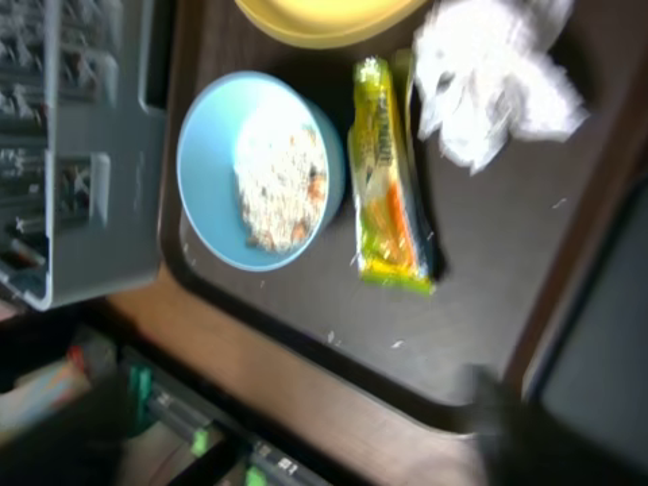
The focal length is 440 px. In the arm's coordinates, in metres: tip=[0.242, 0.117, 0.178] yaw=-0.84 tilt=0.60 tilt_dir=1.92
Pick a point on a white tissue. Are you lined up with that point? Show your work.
White tissue: at (496, 89)
Spot straight below the gripper: (470, 246)
Offset right in the picture ≈ 0.010 m
Offset up in the picture ≈ 0.080 m
Picture right, in the arm's axes = (cos(yaw), sin(yaw)) = (cos(-0.84), sin(-0.84)) = (0.667, -0.745)
Picture up, in the arm's axes = (-sin(yaw), cos(yaw)) = (0.745, 0.667)
Move = offset right · picture right + offset up · picture up = 0.010 · (0.667, -0.745) + 0.080 · (0.745, 0.667) = (0.066, 0.046) m
Goal = tip + move = (0.242, 0.117) + (0.066, 0.046) = (0.308, 0.163) m
Distance to move = √(0.066² + 0.046²) = 0.080 m
Lined up (within 0.02 m)? 0.080 ≥ 0.02, so no
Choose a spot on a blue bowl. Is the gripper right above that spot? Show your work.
Blue bowl: at (243, 95)
Spot straight below the gripper: (470, 246)
Offset right in the picture ≈ -0.134 m
Offset up in the picture ≈ 0.084 m
Picture right, in the arm's axes = (cos(yaw), sin(yaw)) = (cos(-0.84), sin(-0.84)) = (0.667, -0.745)
Picture up, in the arm's axes = (-sin(yaw), cos(yaw)) = (0.745, 0.667)
Move = offset right · picture right + offset up · picture up = -0.134 · (0.667, -0.745) + 0.084 · (0.745, 0.667) = (-0.027, 0.156) m
Goal = tip + move = (0.242, 0.117) + (-0.027, 0.156) = (0.215, 0.273) m
Distance to move = √((-0.027)² + 0.156²) = 0.158 m
Lined up (within 0.02 m)? 0.158 ≥ 0.02, so no
